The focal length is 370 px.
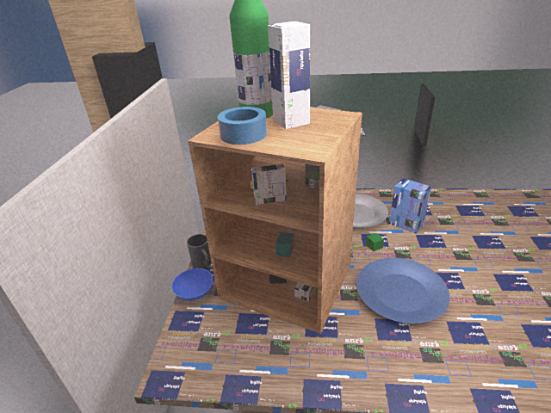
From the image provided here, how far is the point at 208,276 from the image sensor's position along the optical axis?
1173 mm

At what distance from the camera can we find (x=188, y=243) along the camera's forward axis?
123.4 cm

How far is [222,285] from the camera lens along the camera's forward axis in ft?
3.660

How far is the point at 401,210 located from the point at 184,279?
0.783m

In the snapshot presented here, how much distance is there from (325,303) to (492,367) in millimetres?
422

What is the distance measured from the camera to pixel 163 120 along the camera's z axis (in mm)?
1414

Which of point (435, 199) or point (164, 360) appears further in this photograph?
point (435, 199)

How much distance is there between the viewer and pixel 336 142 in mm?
798

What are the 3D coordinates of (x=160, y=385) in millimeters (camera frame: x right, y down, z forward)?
(-279, 436, 907)

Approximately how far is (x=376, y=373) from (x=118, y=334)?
0.736 metres

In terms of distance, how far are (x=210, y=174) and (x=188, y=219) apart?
820 millimetres

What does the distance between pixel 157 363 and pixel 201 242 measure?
0.419m

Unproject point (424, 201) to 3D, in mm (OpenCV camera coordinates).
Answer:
(507, -16, 1278)

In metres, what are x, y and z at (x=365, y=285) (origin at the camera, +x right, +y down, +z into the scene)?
(0.272, 0.238, 1.129)

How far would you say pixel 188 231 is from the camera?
67.03 inches

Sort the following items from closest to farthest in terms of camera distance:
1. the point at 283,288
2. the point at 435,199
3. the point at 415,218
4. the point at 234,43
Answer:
the point at 234,43 < the point at 283,288 < the point at 415,218 < the point at 435,199

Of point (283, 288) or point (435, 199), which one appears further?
point (435, 199)

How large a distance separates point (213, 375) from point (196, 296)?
0.786 ft

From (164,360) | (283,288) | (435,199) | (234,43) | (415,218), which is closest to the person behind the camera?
(234,43)

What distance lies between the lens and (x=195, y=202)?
2733 mm

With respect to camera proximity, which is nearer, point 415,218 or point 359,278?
point 359,278

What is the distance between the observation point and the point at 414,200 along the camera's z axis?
1282mm

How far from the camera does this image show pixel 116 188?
3.565ft
